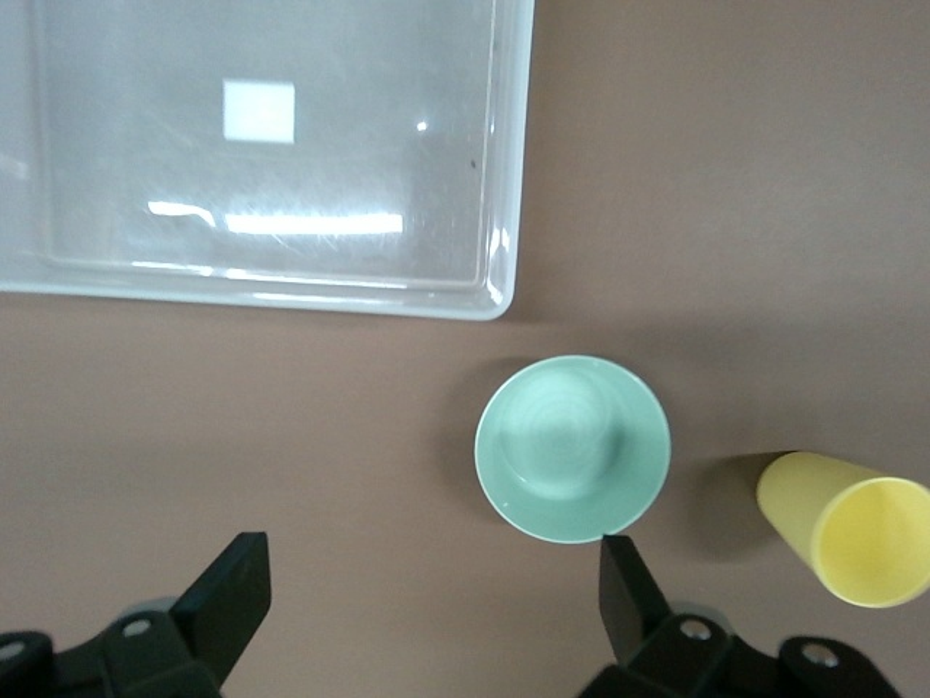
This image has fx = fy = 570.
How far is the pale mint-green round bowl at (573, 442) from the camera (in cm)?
36.0
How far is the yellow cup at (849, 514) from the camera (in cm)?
33.0
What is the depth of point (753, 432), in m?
0.391
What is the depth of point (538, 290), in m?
0.377
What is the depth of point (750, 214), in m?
0.370
